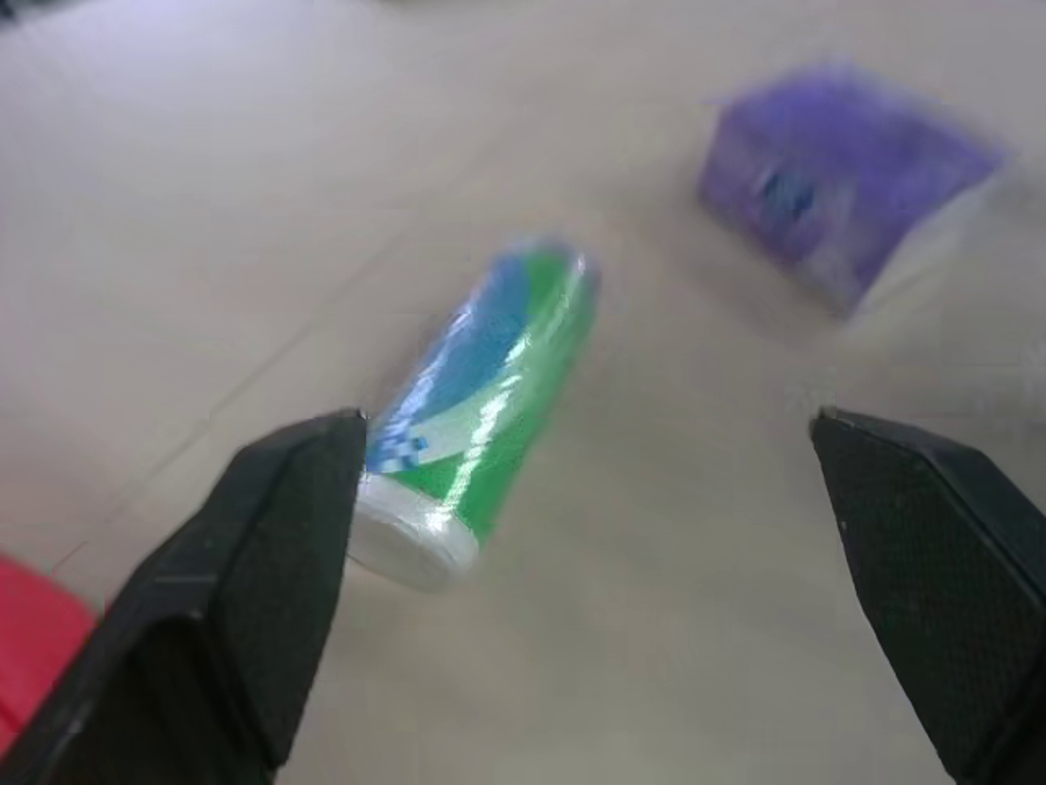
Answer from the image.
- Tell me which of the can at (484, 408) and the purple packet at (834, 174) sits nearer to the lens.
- The can, by the look of it.
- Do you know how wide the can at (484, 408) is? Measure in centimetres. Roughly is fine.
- That'd be about 5 centimeters.
